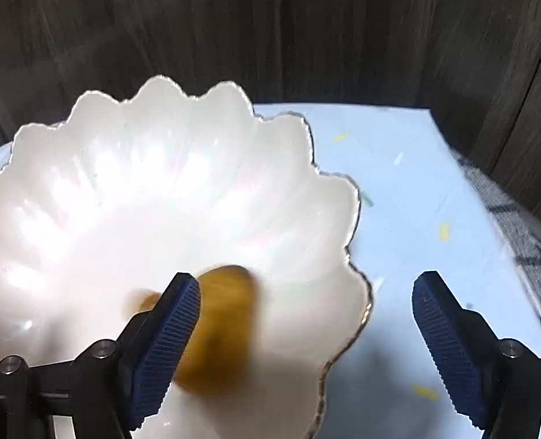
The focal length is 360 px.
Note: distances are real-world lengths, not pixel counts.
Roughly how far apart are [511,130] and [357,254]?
0.637 ft

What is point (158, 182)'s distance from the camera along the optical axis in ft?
0.865

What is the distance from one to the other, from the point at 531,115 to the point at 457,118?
0.284 ft

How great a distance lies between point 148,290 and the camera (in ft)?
0.718

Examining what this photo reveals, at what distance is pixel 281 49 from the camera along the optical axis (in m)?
0.526

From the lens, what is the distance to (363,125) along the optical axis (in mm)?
303

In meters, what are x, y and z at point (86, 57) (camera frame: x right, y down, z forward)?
(-0.238, -0.195, 0.369)

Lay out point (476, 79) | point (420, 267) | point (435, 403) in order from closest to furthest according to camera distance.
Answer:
1. point (435, 403)
2. point (420, 267)
3. point (476, 79)

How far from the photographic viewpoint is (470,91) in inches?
11.05

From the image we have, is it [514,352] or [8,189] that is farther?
[8,189]

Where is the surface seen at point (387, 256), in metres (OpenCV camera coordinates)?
(0.077, 0.026, 0.227)

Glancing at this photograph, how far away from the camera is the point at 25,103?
1.173ft

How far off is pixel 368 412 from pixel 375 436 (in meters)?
0.016

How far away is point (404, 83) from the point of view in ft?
1.148

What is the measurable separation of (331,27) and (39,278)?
42.2cm

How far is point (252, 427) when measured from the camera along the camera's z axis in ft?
0.466

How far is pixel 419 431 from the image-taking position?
15.9 centimetres

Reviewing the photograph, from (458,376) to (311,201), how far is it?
5.65 inches

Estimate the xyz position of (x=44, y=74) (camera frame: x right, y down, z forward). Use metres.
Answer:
(-0.288, -0.169, 0.350)

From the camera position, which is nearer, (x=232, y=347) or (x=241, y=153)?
(x=232, y=347)

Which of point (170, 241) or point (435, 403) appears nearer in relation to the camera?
point (435, 403)

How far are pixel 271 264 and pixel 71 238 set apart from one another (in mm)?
159

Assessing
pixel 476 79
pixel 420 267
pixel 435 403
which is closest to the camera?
pixel 435 403
